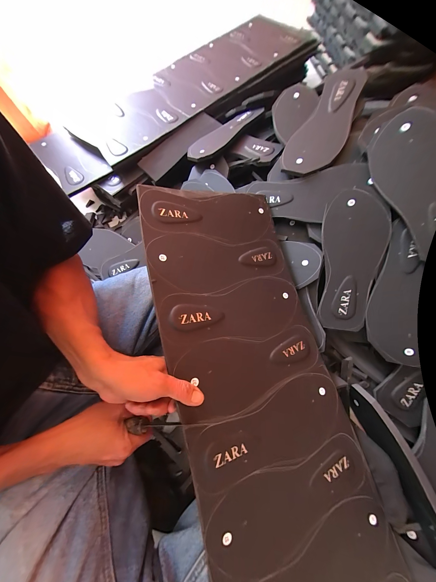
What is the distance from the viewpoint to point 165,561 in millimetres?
243

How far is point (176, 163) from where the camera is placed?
52.0 centimetres

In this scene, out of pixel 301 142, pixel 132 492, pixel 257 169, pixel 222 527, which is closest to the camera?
pixel 222 527

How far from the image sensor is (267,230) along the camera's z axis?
1.298 feet

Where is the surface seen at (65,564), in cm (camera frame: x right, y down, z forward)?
(-16.8, 30.0, 22.1)

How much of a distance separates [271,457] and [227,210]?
388mm

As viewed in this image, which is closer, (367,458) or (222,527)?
(222,527)

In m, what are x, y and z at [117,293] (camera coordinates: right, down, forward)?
(-0.187, 0.005, 0.374)

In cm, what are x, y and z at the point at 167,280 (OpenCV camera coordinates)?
(-7.2, -1.6, 28.7)

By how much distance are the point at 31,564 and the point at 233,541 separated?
0.22 metres

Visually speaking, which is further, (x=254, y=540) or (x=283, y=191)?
(x=283, y=191)

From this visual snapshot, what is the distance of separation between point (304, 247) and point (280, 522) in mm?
412

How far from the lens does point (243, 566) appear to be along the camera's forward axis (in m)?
0.23

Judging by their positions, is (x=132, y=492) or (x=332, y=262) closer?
(x=132, y=492)

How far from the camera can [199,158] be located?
475mm

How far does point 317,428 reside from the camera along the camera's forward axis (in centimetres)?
30.6

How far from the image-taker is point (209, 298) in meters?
0.31

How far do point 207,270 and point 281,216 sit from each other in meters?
0.21

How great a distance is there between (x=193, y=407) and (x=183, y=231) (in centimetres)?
25.1

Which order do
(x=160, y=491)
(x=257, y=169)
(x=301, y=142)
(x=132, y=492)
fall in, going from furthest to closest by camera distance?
(x=257, y=169) → (x=301, y=142) → (x=160, y=491) → (x=132, y=492)

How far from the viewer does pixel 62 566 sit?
21.9cm

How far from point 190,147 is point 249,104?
0.19 m

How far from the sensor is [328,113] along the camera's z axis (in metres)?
0.39
